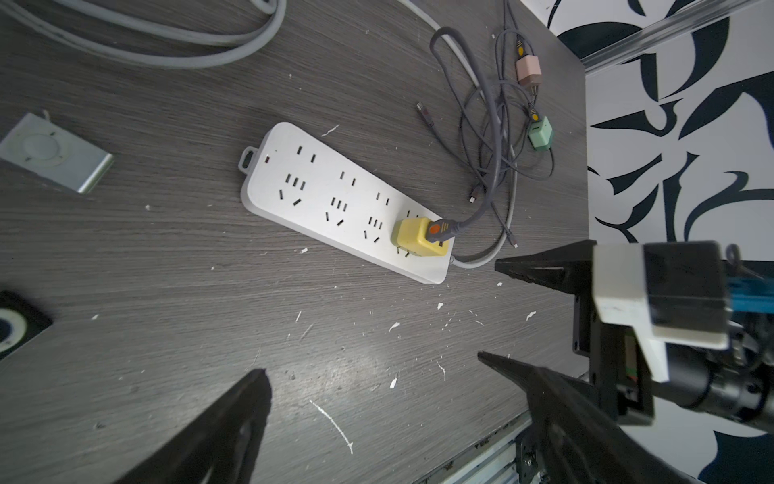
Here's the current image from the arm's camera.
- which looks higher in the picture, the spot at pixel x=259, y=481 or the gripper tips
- In the picture, the gripper tips appear higher than the spot at pixel x=259, y=481.
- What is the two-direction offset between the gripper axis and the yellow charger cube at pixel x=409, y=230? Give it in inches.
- Move 0.6 inches right and 1.1 inches down.
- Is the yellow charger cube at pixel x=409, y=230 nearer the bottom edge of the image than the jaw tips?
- No.
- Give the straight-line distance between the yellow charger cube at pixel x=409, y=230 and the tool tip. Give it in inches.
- Distance is 6.9 inches.
